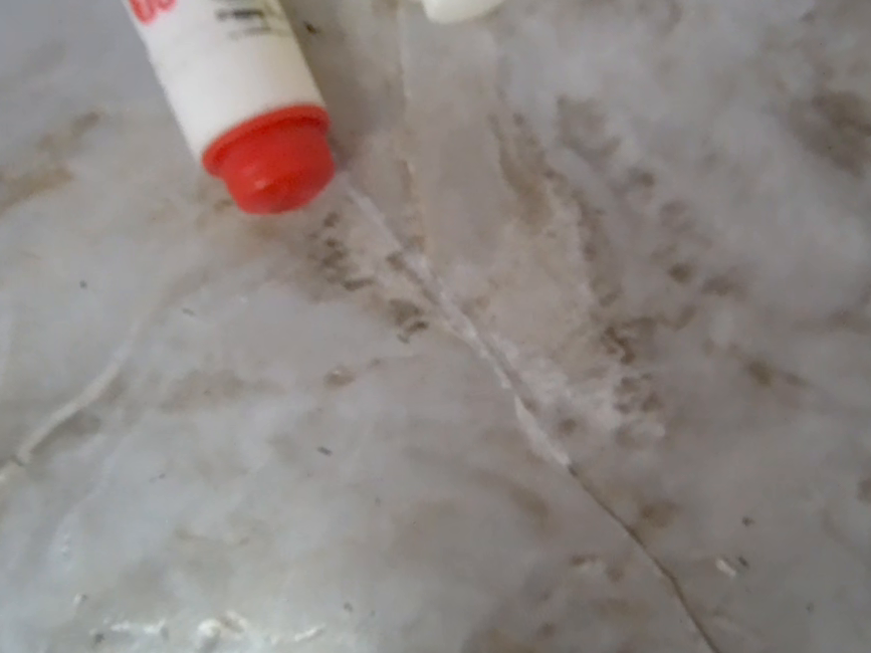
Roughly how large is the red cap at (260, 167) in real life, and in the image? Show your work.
Physical size ≈ 1.3 cm
Endpoints: (223, 180), (327, 145)
Apparent size = sqrt((327 - 223)^2 + (180 - 145)^2) = 110 px
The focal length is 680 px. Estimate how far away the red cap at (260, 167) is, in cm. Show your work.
Depth = focal length * physical size / apparent size = 680 * 1.3 / 110 = 8.0 cm
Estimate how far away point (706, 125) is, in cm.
8.8
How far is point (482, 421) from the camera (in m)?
0.093
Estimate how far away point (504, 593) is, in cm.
9.6
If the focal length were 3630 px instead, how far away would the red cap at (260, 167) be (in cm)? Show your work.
Depth = focal length * physical size / apparent size = 3630 * 1.3 / 110 = 42.9 cm
